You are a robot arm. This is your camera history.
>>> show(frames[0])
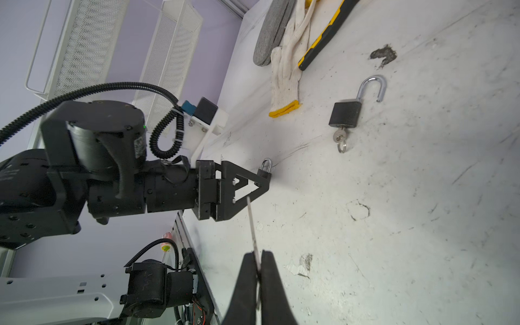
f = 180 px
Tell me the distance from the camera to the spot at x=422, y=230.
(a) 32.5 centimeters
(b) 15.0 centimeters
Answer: (b) 15.0 centimeters
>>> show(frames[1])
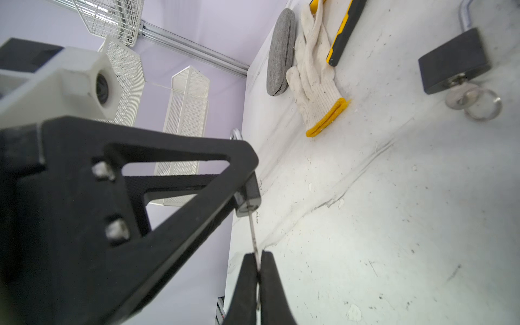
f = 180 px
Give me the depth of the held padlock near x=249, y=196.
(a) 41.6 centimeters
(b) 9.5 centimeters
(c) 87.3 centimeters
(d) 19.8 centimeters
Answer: (b) 9.5 centimeters
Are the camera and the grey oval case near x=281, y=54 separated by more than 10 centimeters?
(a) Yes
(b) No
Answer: (a) Yes
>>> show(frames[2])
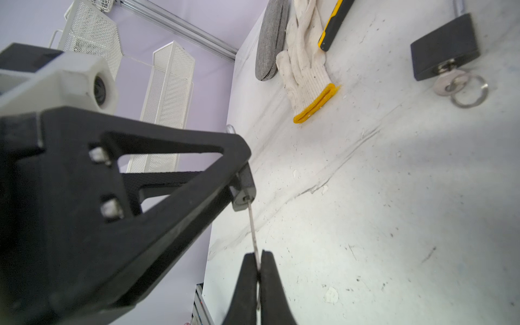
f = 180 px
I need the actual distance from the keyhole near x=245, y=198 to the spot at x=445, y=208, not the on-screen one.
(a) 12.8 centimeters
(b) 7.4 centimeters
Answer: (a) 12.8 centimeters
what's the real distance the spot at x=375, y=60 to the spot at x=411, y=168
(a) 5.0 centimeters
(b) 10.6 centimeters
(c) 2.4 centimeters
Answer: (b) 10.6 centimeters
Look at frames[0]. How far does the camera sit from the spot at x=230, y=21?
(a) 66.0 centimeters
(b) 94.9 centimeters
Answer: (a) 66.0 centimeters
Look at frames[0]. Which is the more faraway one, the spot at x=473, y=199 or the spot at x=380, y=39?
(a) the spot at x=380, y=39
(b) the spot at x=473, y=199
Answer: (a) the spot at x=380, y=39
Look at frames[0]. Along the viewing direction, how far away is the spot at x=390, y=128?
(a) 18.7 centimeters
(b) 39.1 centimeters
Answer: (a) 18.7 centimeters
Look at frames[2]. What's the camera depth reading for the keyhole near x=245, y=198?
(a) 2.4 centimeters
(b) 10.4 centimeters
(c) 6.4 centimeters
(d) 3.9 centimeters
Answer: (b) 10.4 centimeters
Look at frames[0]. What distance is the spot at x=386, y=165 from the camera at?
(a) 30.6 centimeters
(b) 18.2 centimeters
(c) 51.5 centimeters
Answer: (b) 18.2 centimeters
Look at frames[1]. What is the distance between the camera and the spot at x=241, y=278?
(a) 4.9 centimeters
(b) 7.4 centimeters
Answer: (b) 7.4 centimeters
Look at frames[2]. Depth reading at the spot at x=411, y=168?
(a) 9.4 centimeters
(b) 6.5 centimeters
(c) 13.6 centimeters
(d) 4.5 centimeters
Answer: (c) 13.6 centimeters
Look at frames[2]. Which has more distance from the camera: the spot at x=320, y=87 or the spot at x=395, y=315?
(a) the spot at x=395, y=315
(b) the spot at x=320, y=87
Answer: (b) the spot at x=320, y=87
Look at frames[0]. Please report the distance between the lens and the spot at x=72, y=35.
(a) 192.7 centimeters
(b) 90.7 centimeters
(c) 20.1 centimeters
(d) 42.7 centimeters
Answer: (d) 42.7 centimeters
